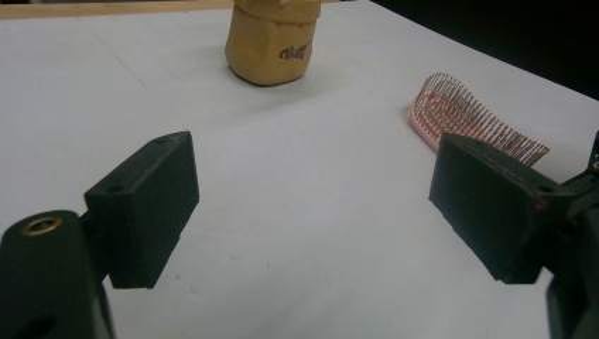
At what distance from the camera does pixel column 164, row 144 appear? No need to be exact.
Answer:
3 in
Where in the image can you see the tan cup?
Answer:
column 273, row 43
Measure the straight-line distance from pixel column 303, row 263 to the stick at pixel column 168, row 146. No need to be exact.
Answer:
I can't answer that: there isn't a stick in the photo.
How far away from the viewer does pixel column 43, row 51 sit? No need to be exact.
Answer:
10 in
